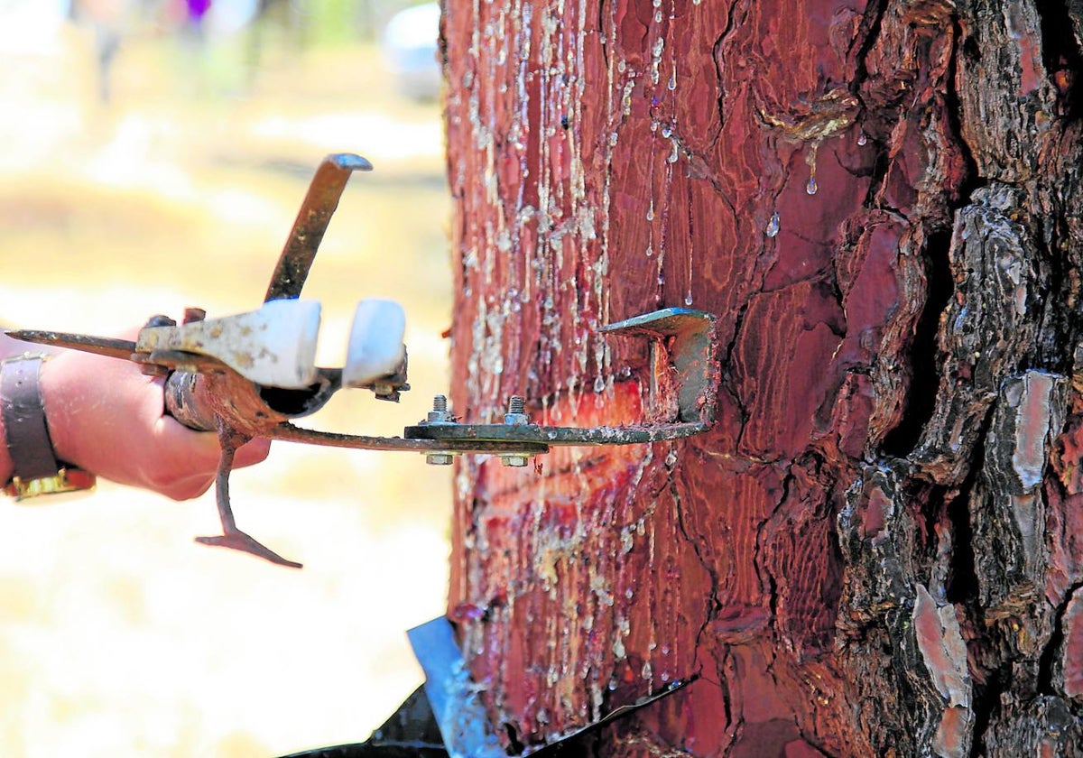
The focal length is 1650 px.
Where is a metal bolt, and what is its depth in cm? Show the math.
Position in the image: (439, 418)
Opposite edges: (439, 395), (439, 465)
Apparent size = 465 - 395 = 70 px
True size ~ 3.4 cm
Distance from the camera = focal length * true size / apparent size = 1650 * 3.4 / 70 = 80.1 cm
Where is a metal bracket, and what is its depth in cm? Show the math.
Position in the image: (667, 355)
Opposite edges: (407, 438), (715, 359)
Apparent size = sqrt((715 - 407)**2 + (438 - 359)**2) = 318 px
True size ~ 16.8 cm
Distance from the camera = focal length * true size / apparent size = 1650 * 16.8 / 318 = 87.2 cm
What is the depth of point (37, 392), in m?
1.029
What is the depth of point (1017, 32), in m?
0.826
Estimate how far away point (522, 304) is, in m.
0.999
